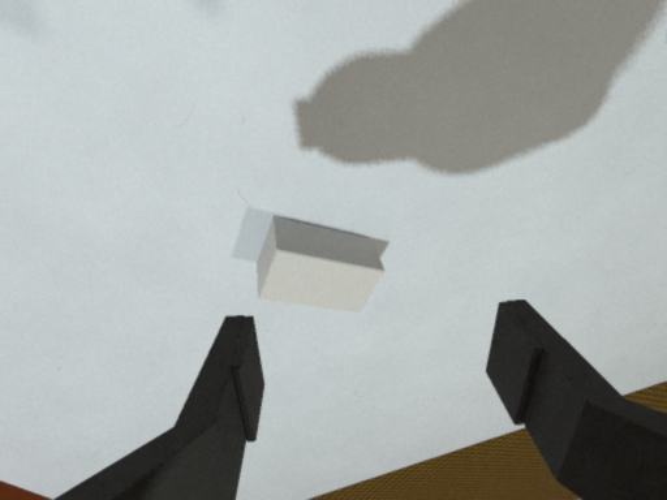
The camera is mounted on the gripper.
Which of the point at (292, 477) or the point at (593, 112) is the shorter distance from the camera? The point at (593, 112) is the nearer one.
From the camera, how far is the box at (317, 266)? About 204 millimeters from the camera.
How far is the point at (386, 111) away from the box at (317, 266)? Best guess: 88 millimeters.
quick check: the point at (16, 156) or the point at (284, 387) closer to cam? The point at (16, 156) is closer.
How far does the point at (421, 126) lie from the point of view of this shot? Around 200 millimeters.
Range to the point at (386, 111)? That's 191 millimeters.
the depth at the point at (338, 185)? Looks like 213 millimeters.
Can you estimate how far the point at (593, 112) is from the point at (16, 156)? That's roughly 297 millimeters.
